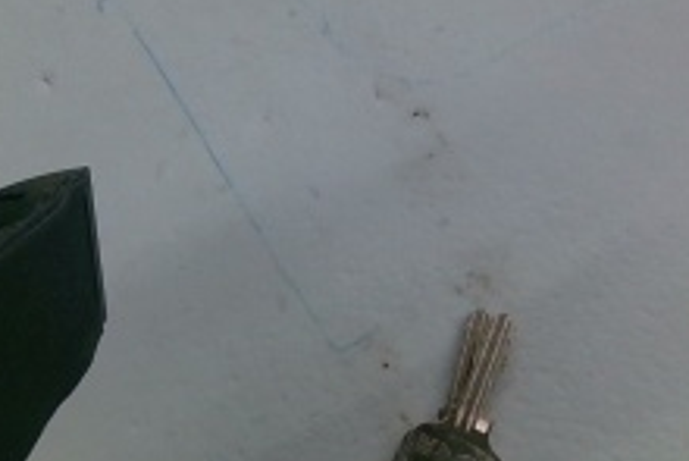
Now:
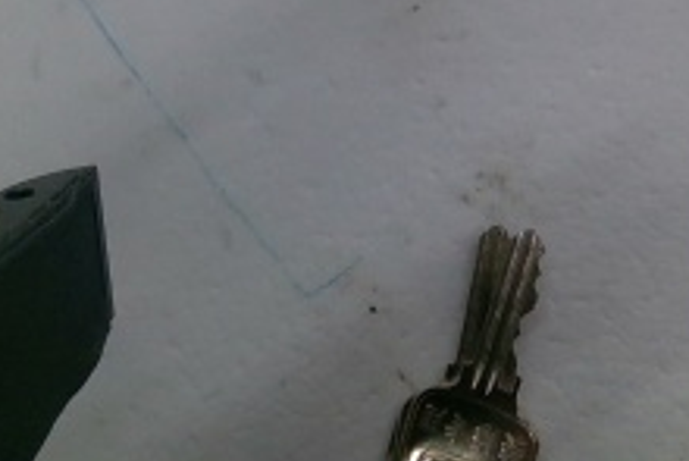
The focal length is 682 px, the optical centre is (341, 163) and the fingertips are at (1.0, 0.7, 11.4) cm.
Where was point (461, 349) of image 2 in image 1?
[449, 398]
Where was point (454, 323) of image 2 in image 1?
[446, 381]
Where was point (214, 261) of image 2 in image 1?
[271, 320]
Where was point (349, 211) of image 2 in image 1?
[373, 292]
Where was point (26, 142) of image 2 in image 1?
[144, 223]
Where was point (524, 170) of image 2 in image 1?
[503, 274]
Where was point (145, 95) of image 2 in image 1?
[234, 198]
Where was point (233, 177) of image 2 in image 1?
[291, 260]
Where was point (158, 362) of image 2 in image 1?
[221, 390]
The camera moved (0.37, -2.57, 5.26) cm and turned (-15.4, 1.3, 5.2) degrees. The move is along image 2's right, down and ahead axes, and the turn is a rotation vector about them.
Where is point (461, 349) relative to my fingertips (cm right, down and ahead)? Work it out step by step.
Match in image 1: (449, 398)
Lens distortion: small
With the camera's turn undone = (449, 398) rotated by (15.4, -1.3, -5.2) degrees = (440, 197)
Shift in y = 197 - 349 = -152 px
Pixels from centre = 197 - 163 = 34 px
Depth = (focal length × move down - pixels from centre × move ahead) / shift = (682 × (-2.57) - 34 × 5.26) / (-152) = (-1752.74 - 178.84) / (-152) = -1931.58 / (-152) = 12.7 cm
Right of the camera = (x - centre x) × depth / focal length = (461 - 341) × 12.7 / 682 = 2.2 cm
Down from the camera = (y - centre y) × depth / focal length = (349 - 163) × 12.7 / 682 = 3.5 cm
From the fingertips = (right, down, depth) - fingertips = (2.2, 3.5, 12.7) - (1.0, 0.7, 11.4) = (1.2, 2.8, 1.3) cm
Would the fingertips close on that exact spot? no
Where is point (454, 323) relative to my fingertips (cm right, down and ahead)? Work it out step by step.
Match in image 1: (446, 381)
Lens distortion: small
With the camera's turn undone = (446, 381) rotated by (15.4, -1.3, -5.2) degrees = (436, 181)
Shift in y = 181 - 323 = -142 px
Pixels from centre = 181 - 163 = 18 px
Depth = (focal length × move down - pixels from centre × move ahead) / shift = (682 × (-2.57) - 18 × 5.26) / (-142) = (-1752.74 - 94.68) / (-142) = -1847.42 / (-142) = 13.0 cm
Right of the camera = (x - centre x) × depth / focal length = (454 - 341) × 13.0 / 682 = 2.2 cm
Down from the camera = (y - centre y) × depth / focal length = (323 - 163) × 13.0 / 682 = 3.0 cm
From the fingertips = (right, down, depth) - fingertips = (2.2, 3.0, 13.0) - (1.0, 0.7, 11.4) = (1.2, 2.3, 1.6) cm
Would the fingertips close on that exact spot? no
